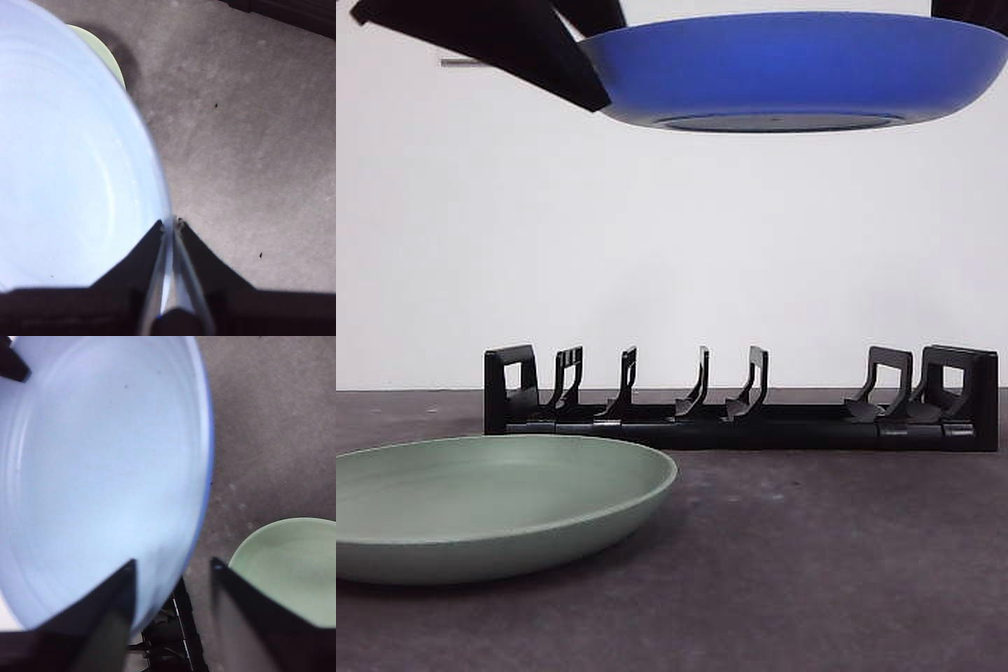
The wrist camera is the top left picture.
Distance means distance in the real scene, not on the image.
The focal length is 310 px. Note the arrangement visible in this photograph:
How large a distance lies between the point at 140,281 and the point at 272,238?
27.7cm

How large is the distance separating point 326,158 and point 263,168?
0.199 feet

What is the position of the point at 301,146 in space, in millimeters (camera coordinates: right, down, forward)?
(134, -22, 315)

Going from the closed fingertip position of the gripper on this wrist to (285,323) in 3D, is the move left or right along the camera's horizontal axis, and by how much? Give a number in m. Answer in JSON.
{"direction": "right", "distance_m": 0.018}

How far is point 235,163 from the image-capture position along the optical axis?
1.109 ft

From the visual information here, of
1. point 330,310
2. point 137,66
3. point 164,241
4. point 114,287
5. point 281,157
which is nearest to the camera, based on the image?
point 330,310

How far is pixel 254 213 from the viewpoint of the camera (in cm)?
33.5

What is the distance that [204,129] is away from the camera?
347mm

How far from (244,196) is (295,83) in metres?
0.126

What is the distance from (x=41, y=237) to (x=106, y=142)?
7.5cm

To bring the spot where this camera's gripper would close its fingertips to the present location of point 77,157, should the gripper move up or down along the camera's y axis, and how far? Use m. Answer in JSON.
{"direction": "up", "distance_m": 0.031}

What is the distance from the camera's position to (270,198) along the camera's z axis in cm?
32.8

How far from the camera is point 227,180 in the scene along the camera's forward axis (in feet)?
1.121

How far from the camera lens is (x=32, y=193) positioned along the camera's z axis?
0.604ft

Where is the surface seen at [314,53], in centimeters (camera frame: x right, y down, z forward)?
(14.3, -11.2, 30.6)

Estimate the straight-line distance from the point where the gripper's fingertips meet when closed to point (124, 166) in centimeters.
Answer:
4.6

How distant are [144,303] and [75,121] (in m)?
0.114

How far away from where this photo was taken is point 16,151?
0.594ft

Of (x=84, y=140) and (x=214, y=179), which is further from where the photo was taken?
(x=214, y=179)

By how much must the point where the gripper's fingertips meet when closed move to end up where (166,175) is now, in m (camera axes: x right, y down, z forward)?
(-0.003, -0.016, 0.229)

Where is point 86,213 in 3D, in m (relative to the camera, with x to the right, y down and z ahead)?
(-0.045, 0.025, 0.176)

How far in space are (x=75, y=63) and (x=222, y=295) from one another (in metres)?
0.130

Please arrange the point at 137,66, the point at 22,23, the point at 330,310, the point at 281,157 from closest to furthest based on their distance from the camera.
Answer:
1. the point at 330,310
2. the point at 22,23
3. the point at 281,157
4. the point at 137,66

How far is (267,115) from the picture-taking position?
0.324 meters

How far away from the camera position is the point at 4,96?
0.173m

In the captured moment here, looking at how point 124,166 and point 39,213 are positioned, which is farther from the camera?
point 39,213

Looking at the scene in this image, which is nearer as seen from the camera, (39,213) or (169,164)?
(39,213)
